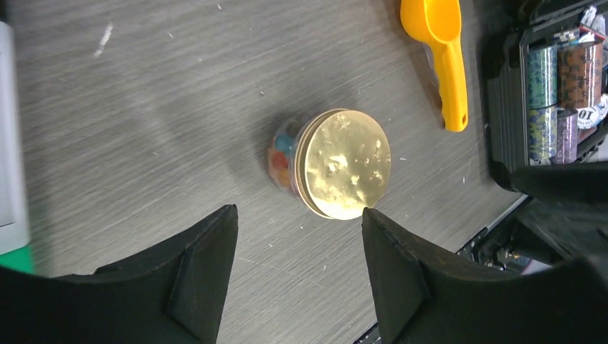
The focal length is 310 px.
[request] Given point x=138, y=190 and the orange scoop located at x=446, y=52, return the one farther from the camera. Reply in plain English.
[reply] The orange scoop located at x=446, y=52, by depth.
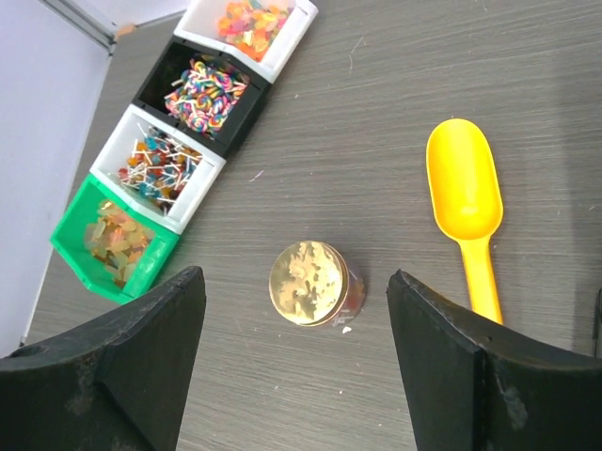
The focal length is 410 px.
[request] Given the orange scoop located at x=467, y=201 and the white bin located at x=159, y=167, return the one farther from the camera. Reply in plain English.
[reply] The white bin, by depth.
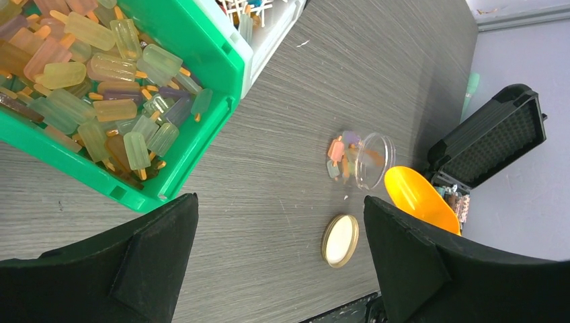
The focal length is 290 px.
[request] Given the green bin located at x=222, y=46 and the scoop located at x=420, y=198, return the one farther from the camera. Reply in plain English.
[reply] The scoop, by depth.
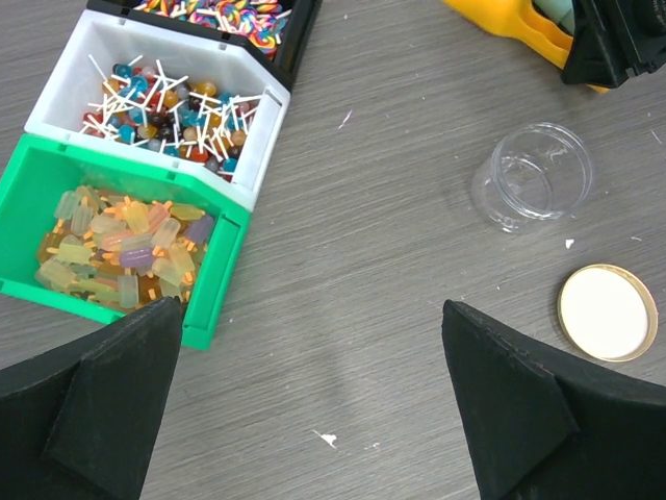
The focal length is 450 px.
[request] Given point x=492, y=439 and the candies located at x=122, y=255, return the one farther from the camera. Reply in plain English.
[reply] The candies located at x=122, y=255, by depth.
